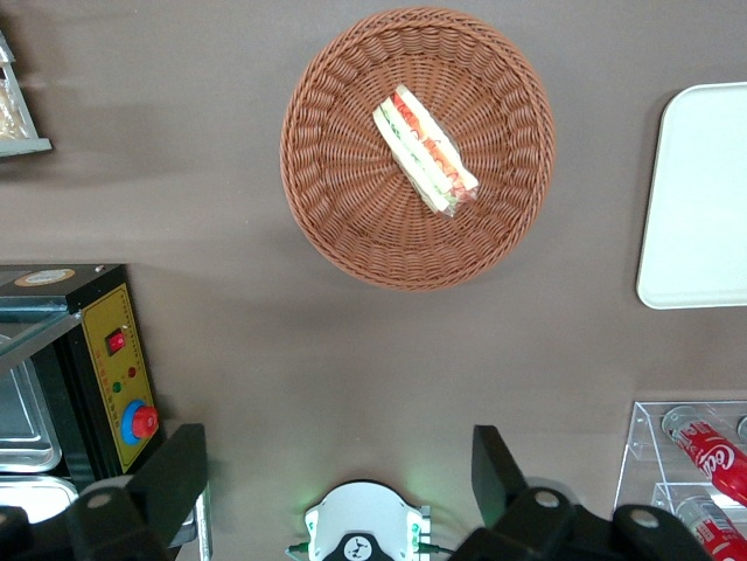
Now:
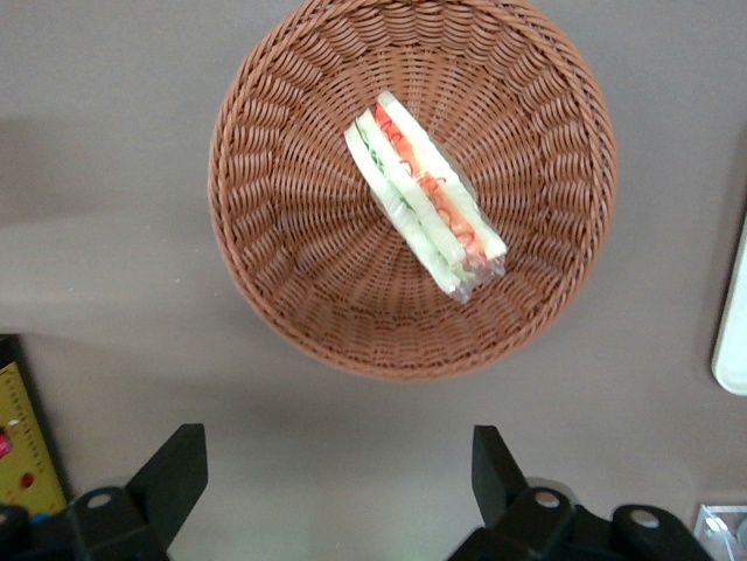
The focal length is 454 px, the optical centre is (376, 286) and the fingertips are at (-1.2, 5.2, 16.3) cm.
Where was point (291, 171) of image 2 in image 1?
[333, 140]
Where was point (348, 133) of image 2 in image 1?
[375, 113]
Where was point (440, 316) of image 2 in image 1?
[437, 247]
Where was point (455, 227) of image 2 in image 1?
[446, 170]
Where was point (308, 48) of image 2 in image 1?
[350, 56]
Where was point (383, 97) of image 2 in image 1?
[399, 89]
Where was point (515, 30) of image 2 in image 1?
[486, 45]
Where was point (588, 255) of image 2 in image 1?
[539, 198]
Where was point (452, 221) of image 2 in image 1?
[444, 166]
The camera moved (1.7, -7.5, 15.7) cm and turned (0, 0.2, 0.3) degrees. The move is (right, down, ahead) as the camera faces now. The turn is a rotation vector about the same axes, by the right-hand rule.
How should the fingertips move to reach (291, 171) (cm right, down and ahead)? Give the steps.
Same point in image 1: (333, 140)
Lens distortion: small
With the camera's turn undone = (333, 140) rotated by (0, -0.2, -0.3) degrees = (331, 140)
Disparity in x = 331 − 291 = 40 px
Pixels from centre = 331 − 376 = -45 px
Depth = (focal length × move right − pixels from centre × move ahead) ÷ disparity = (454 × 1.7 − (-45) × 15.7) ÷ 40 = (771.8 − (-706.5)) ÷ 40 = 1478.3 ÷ 40 = 37.0 cm
Right of the camera = (x − centre x) × depth ÷ focal length = (291 − 376) × 37.0 ÷ 454 = -6.9 cm
Down from the camera = (y − centre y) × depth ÷ focal length = (171 − 286) × 37.0 ÷ 454 = -9.4 cm
Offset = (right, down, depth) − fingertips = (-6.9, -9.4, 37.0) − (-1.2, 5.2, 16.3) = (-5.7, -14.6, 20.7) cm
Would closing now pinch that exact spot? no
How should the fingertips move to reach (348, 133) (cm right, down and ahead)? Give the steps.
Same point in image 1: (375, 113)
Lens distortion: small
With the camera's turn undone = (375, 113) rotated by (0, -0.2, -0.3) degrees = (373, 113)
Disparity in x = 373 − 348 = 25 px
Pixels from centre = 373 − 376 = -3 px
Depth = (focal length × move right − pixels from centre × move ahead) ÷ disparity = (454 × 1.7 − (-3) × 15.7) ÷ 25 = (771.8 − (-47.1)) ÷ 25 = 818.9 ÷ 25 = 32.8 cm
Right of the camera = (x − centre x) × depth ÷ focal length = (348 − 376) × 32.8 ÷ 454 = -2.0 cm
Down from the camera = (y − centre y) × depth ÷ focal length = (133 − 286) × 32.8 ÷ 454 = -11.1 cm
Offset = (right, down, depth) − fingertips = (-2.0, -11.1, 32.8) − (-1.2, 5.2, 16.3) = (-0.8, -16.3, 16.5) cm
Would closing now pinch that exact spot? no
